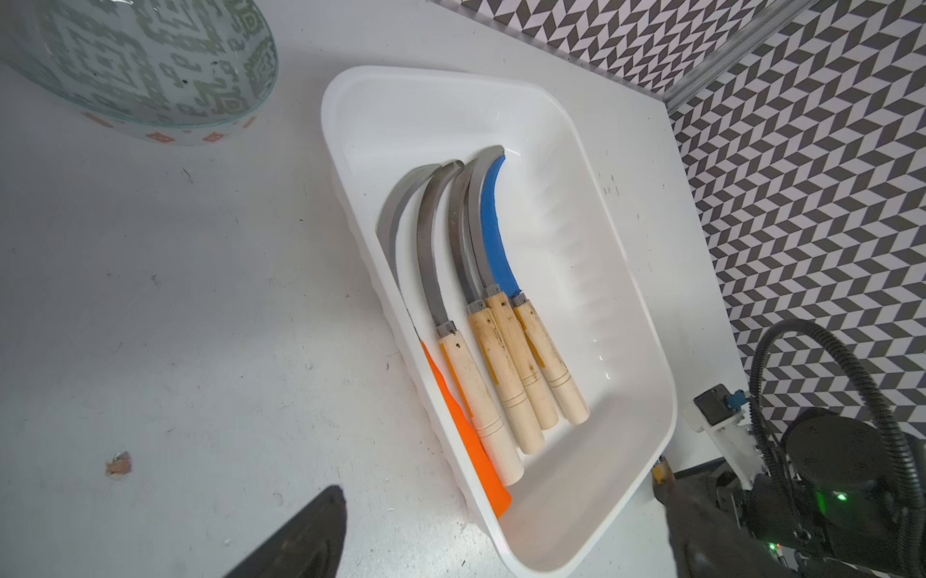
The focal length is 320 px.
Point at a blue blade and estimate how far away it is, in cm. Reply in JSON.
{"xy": [499, 266], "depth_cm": 33.3}
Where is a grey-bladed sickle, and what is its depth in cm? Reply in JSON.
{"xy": [448, 171], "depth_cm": 32.2}
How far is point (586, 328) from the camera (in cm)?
39.3
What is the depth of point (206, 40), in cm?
21.1
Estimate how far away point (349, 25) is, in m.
0.30
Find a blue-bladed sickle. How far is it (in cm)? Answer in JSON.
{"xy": [554, 370], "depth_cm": 33.2}
